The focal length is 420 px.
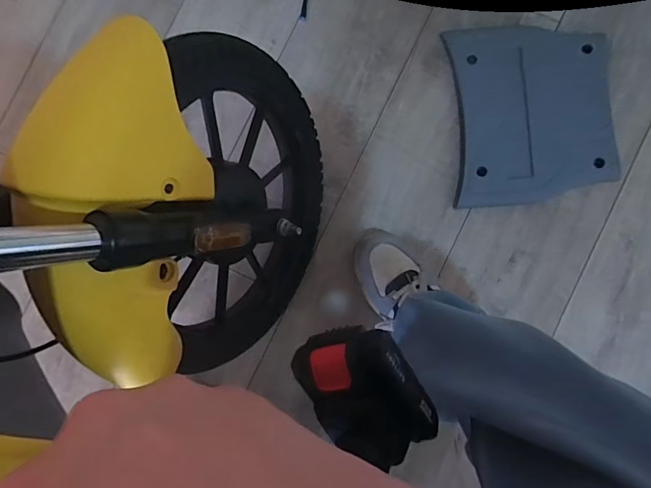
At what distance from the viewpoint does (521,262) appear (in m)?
0.681

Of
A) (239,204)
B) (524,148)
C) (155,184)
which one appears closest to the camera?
(155,184)

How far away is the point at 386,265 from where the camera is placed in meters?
0.637

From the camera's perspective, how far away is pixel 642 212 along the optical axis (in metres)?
0.654

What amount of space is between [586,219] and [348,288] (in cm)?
38.9

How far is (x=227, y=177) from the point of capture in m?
0.496

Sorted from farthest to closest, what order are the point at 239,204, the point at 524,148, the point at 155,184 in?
the point at 524,148
the point at 239,204
the point at 155,184

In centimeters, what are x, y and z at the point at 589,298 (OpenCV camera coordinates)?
(41.5, 8.6, 66.7)

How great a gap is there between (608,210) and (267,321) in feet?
1.829

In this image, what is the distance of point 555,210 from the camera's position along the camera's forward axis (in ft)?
2.207

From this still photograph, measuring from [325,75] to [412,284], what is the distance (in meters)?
0.378

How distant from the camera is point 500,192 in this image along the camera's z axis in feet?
2.203

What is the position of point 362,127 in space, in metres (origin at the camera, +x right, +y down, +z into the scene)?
(0.061, -0.193, 0.706)

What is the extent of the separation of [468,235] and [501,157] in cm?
13.3

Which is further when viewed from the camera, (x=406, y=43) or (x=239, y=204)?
(x=406, y=43)

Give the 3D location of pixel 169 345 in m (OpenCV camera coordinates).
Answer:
(-0.156, 0.101, 0.422)

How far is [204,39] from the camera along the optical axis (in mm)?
410

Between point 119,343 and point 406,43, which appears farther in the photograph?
point 406,43

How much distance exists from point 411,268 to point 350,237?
0.121 metres

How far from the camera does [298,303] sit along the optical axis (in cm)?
70.1

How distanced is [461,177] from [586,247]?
22.6 centimetres

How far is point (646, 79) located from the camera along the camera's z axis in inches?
26.00

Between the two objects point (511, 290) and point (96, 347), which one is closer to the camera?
point (96, 347)
